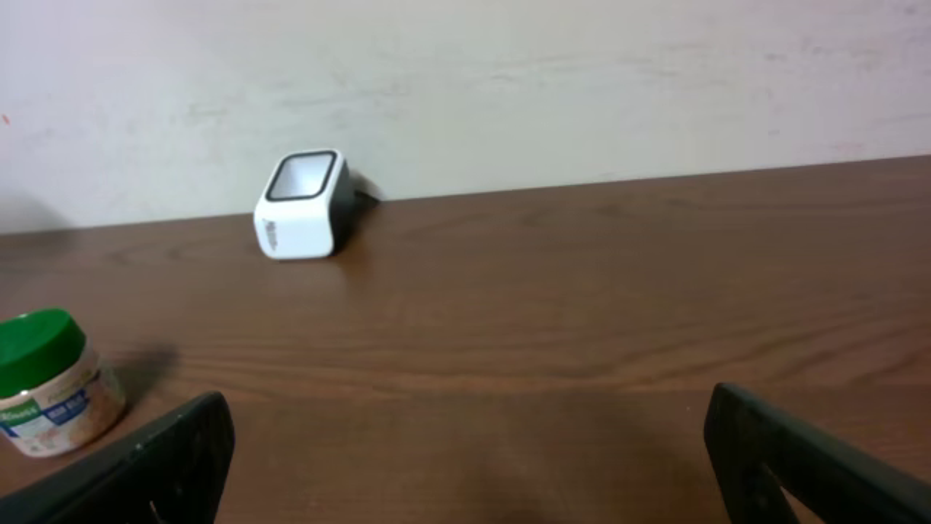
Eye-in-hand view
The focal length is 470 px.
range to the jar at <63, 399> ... 305 mm
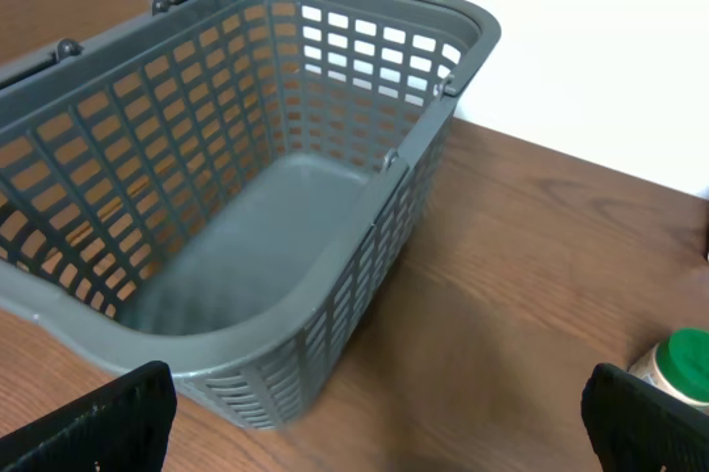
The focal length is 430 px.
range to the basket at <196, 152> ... 474 mm
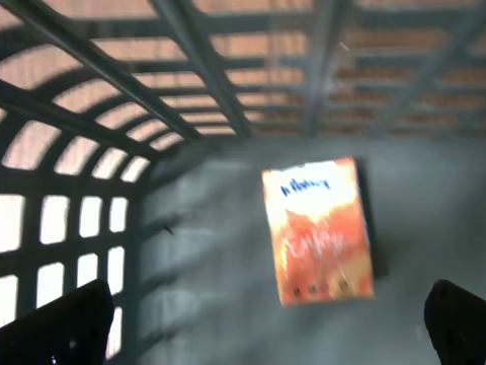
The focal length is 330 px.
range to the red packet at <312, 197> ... 177 mm
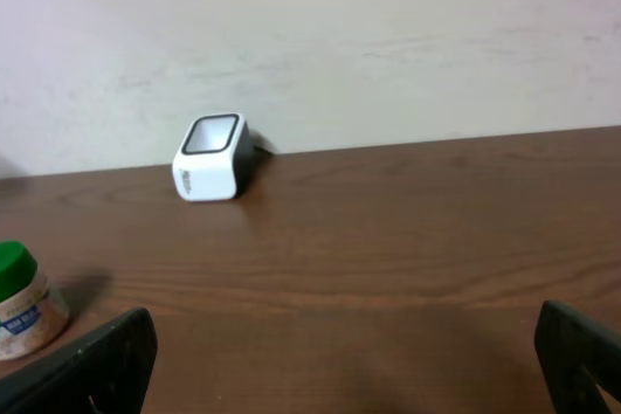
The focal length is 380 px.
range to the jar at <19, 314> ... 305 mm
